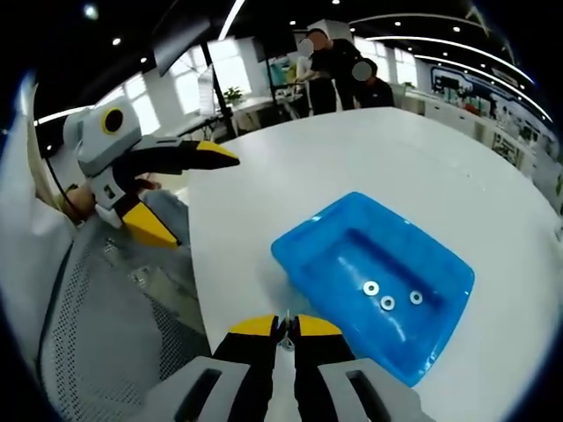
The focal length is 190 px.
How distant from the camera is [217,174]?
44.4cm

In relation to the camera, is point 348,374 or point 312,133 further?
point 312,133

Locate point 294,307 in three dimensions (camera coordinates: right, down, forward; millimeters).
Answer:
(11, 84, 178)

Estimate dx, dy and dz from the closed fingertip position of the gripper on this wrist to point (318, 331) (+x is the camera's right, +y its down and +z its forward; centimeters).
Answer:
(1.3, -0.9, -4.4)

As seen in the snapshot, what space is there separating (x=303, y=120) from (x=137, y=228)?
0.764m

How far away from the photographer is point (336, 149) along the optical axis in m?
0.430

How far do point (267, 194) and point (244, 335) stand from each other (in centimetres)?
27.7

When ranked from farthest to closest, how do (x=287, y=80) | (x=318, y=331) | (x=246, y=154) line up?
(x=287, y=80) → (x=246, y=154) → (x=318, y=331)

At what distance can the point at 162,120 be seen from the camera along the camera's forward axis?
2864mm

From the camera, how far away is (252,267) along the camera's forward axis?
22.3 centimetres

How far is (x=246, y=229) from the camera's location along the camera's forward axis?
10.78 inches

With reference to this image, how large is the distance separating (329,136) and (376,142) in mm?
143

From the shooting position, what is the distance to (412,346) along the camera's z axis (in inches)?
4.48

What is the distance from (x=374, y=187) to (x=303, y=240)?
0.630 ft

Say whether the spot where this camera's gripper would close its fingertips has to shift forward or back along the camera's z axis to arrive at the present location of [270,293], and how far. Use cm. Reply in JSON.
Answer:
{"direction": "forward", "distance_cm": 6.9}

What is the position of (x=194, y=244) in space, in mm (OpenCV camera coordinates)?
(-141, 31, 271)

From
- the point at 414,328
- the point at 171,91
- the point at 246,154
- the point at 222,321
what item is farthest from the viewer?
the point at 171,91

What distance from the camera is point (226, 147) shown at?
611mm

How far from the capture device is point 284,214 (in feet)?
0.927

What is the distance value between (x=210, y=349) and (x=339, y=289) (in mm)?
151

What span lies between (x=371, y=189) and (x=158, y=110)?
4355 mm

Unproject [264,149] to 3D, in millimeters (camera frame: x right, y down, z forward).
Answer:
(-57, -222, 510)

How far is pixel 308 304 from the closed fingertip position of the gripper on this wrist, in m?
0.060

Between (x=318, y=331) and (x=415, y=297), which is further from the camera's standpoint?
(x=415, y=297)

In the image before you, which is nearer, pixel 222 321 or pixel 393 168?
pixel 222 321

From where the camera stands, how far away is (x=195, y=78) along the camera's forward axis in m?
2.595

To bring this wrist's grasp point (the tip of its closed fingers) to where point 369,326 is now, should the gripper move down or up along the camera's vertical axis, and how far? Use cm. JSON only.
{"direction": "down", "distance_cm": 3.4}
